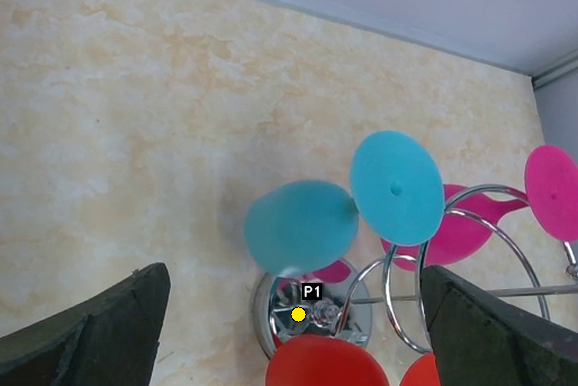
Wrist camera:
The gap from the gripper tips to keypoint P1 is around 332 millimeters.
